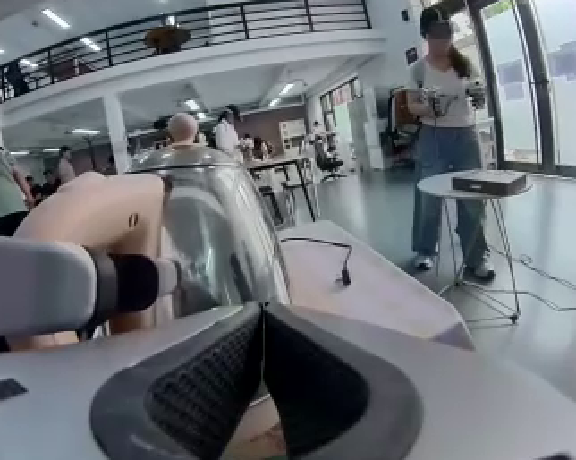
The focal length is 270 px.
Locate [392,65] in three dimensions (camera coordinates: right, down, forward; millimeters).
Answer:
(2097, -3063, 4441)

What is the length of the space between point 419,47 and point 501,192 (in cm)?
424.6

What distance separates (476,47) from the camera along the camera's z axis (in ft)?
9.524

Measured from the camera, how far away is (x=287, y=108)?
7423mm

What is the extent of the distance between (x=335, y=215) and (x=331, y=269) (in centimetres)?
269.7

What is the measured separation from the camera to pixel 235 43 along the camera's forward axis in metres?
3.779

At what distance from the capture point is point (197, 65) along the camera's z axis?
382.3cm

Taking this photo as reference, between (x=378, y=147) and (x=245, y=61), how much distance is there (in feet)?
9.767

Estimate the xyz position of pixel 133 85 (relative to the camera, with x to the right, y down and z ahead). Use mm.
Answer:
(-2634, -2380, 3700)

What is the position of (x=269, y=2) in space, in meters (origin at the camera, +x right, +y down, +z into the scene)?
(-0.279, -4.216, 3.941)

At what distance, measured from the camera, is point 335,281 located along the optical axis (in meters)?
0.598

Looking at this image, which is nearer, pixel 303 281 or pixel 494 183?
pixel 303 281

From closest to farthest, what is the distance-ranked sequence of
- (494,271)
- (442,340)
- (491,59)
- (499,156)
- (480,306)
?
(442,340), (480,306), (494,271), (491,59), (499,156)

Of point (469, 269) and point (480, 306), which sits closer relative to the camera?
point (480, 306)

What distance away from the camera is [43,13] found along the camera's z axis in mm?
3707

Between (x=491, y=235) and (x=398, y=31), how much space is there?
13.441 feet

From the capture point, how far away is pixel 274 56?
160.70 inches

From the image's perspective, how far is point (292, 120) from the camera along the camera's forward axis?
7561 mm

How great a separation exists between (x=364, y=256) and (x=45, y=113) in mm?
5841

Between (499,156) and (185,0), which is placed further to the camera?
(185,0)

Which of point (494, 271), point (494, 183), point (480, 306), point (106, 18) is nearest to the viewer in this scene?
point (494, 183)

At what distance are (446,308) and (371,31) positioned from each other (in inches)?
220.91

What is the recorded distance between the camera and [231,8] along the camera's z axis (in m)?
3.855
